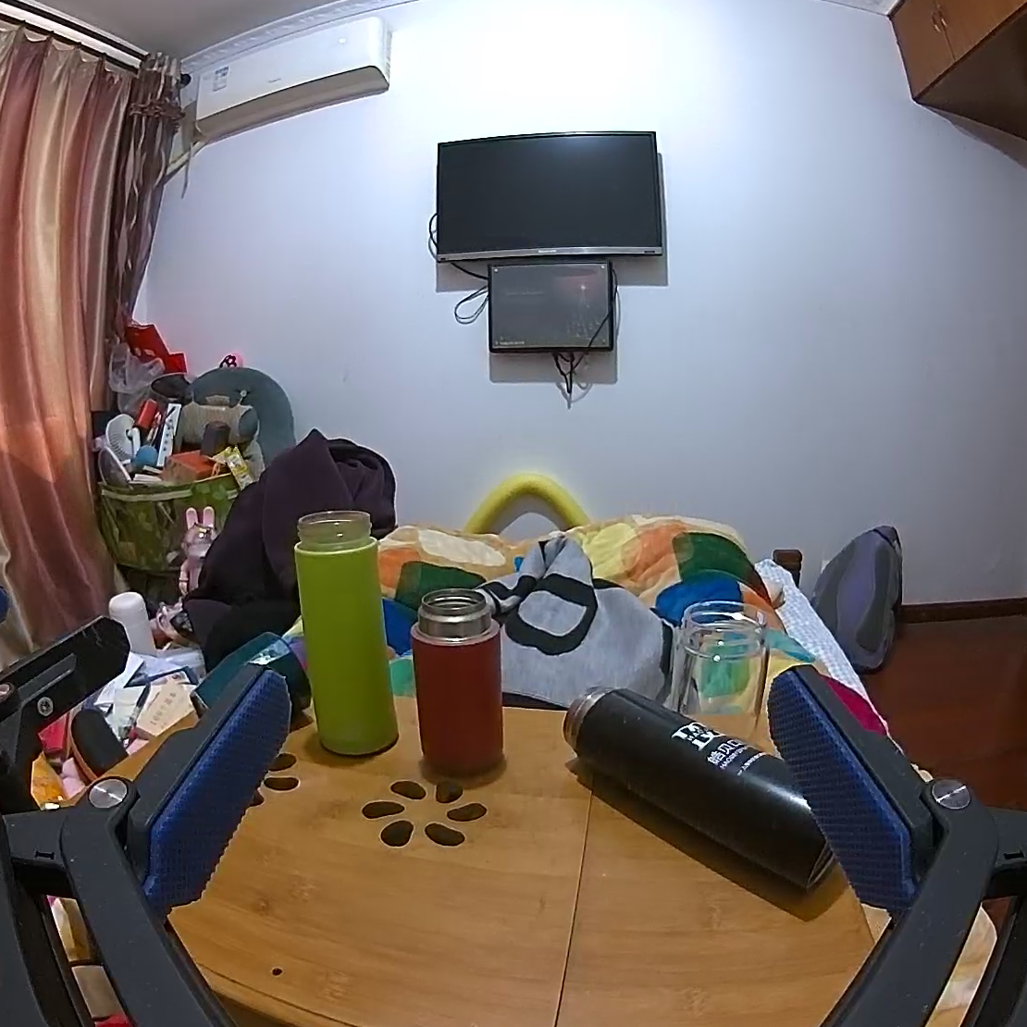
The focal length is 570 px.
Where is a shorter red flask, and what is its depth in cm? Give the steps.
Position in the image: (456, 683)
Opposite edges: (414, 687), (501, 683)
Apparent size = sqrt((501 - 414)**2 + (687 - 683)**2) = 87 px
Real size ~ 5.9 cm
Distance from the camera = focal length * real size / apparent size = 570 * 5.9 / 87 = 38.7 cm
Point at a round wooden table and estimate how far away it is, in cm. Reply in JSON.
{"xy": [519, 915], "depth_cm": 24.3}
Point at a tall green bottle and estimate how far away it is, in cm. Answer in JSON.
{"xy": [343, 632], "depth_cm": 38.0}
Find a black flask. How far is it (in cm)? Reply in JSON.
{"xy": [699, 780], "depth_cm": 29.0}
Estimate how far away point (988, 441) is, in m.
1.623
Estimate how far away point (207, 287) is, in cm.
192.2
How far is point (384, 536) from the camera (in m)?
1.204
